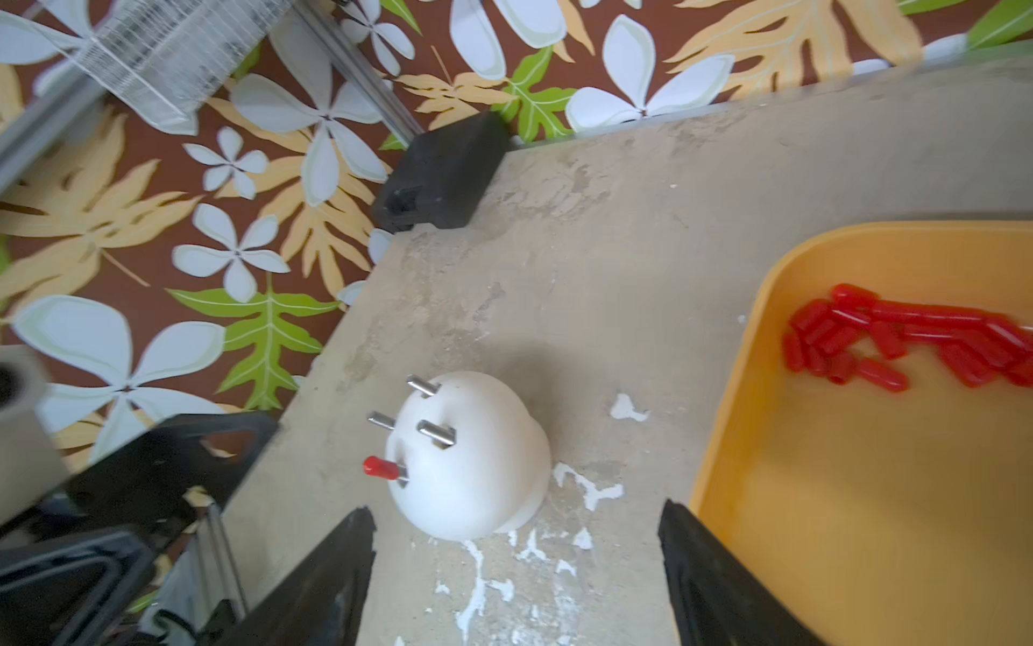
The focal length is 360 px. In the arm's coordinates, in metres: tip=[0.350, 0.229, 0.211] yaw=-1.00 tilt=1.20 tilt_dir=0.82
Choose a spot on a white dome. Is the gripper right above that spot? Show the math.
White dome: pixel (486, 481)
Going straight down, the gripper lands at: (686, 587)
Offset right in the image ≈ -0.089 m
Offset up in the image ≈ 0.050 m
Image right, in the arm's axes = (cos(yaw), sin(yaw)) = (cos(-1.00), sin(-1.00)) = (0.540, -0.841)
Image up, in the arm's axes = (-sin(yaw), cos(yaw)) = (0.841, 0.540)
Move = offset right × image right + offset up × image up = -0.089 × (0.540, -0.841) + 0.050 × (0.841, 0.540) = (-0.006, 0.102) m
Target = tip + move = (0.350, 0.229) + (-0.006, 0.102) = (0.344, 0.331) m
Length of the move = √((-0.006)² + 0.102²) = 0.102 m
Lined up (within 0.02 m)? 0.102 ≥ 0.02, so no
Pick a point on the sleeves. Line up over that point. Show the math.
Sleeves: pixel (894, 341)
Going straight down, the gripper lands at: (686, 587)
Offset right in the image ≈ 0.152 m
Offset up in the image ≈ 0.108 m
Image right, in the arm's axes = (cos(yaw), sin(yaw)) = (cos(-1.00), sin(-1.00)) = (0.540, -0.841)
Image up, in the arm's axes = (-sin(yaw), cos(yaw)) = (0.841, 0.540)
Move = offset right × image right + offset up × image up = 0.152 × (0.540, -0.841) + 0.108 × (0.841, 0.540) = (0.173, -0.070) m
Target = tip + move = (0.350, 0.229) + (0.173, -0.070) = (0.523, 0.159) m
Length of the move = √(0.173² + (-0.070)²) = 0.187 m
Lined up already (within 0.02 m)? 0.187 ≥ 0.02, so no
